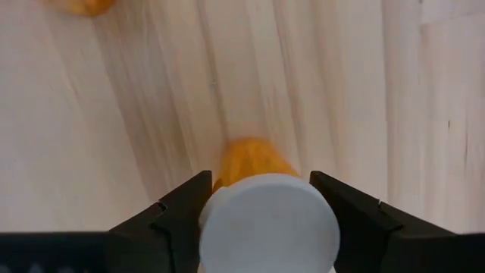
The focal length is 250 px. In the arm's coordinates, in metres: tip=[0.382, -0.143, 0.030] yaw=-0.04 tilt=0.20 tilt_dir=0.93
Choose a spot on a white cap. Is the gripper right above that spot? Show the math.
White cap: pixel (268, 223)
Spot straight below the gripper: (264, 180)
Gap right in the picture ≈ -0.005 m
Gap up in the picture ≈ -0.002 m
Picture right, in the arm's axes = (cos(yaw), sin(yaw)) = (cos(-0.04), sin(-0.04)) = (0.999, -0.040)
Picture up, in the arm's axes = (-sin(yaw), cos(yaw)) = (0.040, 0.999)
Move = gap right × picture right + gap up × picture up = -0.005 × (0.999, -0.040) + (-0.002) × (0.040, 0.999) = (-0.005, -0.002) m
Goal = tip + move = (0.382, -0.143) + (-0.005, -0.002) = (0.377, -0.145) m
Length of the move = √((-0.005)² + (-0.002)²) = 0.005 m
Lined up (within 0.02 m)? 0.005 < 0.02, so yes
